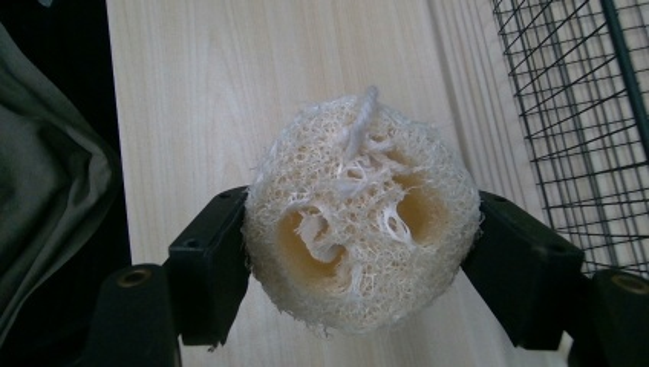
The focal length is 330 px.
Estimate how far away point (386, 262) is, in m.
0.07
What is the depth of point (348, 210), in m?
0.07
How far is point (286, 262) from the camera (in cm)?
7.6
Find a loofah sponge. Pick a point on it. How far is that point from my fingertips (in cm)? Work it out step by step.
Where the fingertips would meet: pixel (350, 202), depth ≈ 11.2 cm
Loofah sponge: pixel (362, 224), depth ≈ 7.1 cm
Forward = object depth − fingertip depth = 7.1 − 11.2 = -4.1 cm
Right of the fingertips ≈ -0.1 cm
Down from the fingertips ≈ 0.2 cm
Distance = √(forward² + right² + down²) = √((-4.1)² + (-0.1)² + 0.2²) = 4.1 cm
